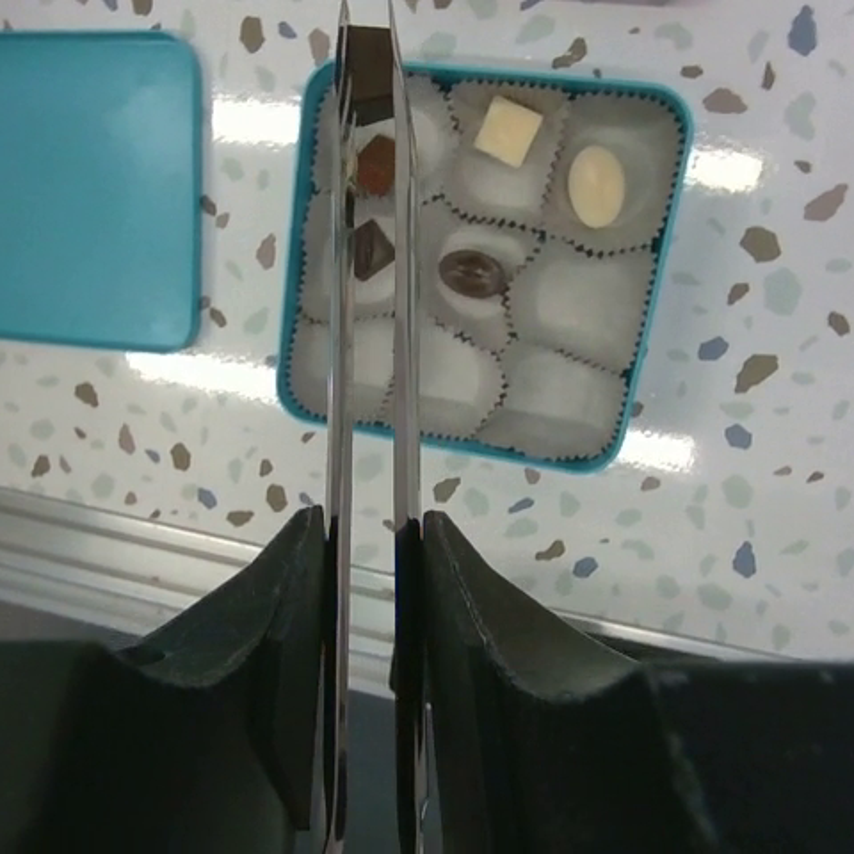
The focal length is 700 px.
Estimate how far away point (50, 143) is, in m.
0.431
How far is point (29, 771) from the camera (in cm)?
3.1
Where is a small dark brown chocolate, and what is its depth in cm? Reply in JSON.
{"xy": [470, 274], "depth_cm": 38.0}
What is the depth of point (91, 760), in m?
0.037
